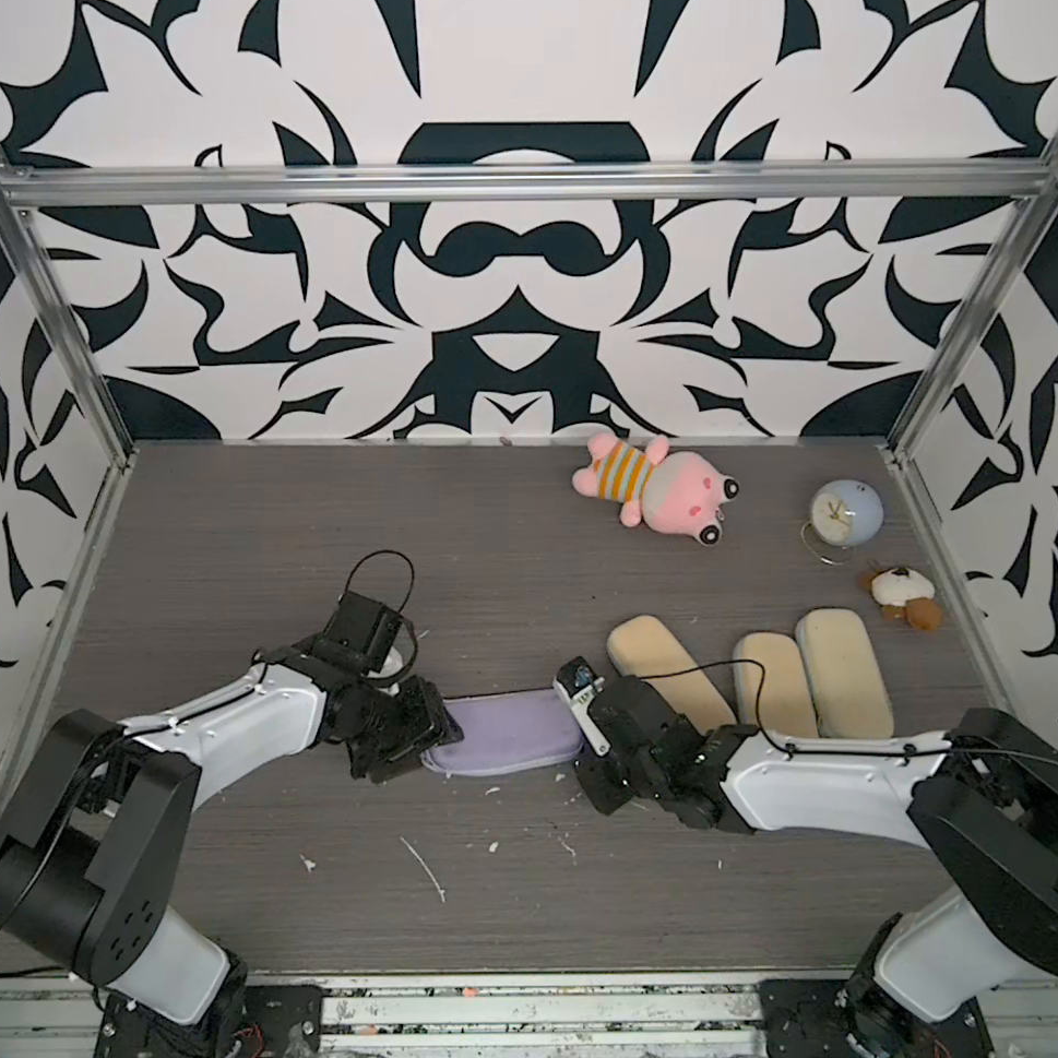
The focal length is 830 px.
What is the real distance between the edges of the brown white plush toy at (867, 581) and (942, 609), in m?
0.09
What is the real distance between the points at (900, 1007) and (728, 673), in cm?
38.1
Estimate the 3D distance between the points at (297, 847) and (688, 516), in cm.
61.9
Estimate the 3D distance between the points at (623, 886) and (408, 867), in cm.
22.0
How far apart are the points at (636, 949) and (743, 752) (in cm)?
28.3
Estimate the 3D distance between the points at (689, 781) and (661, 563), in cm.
47.1
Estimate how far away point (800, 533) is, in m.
1.12
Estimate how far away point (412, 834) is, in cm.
87.0
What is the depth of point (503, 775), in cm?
87.4
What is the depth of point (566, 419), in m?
1.24
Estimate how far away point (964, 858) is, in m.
0.46
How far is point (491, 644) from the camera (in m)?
1.02
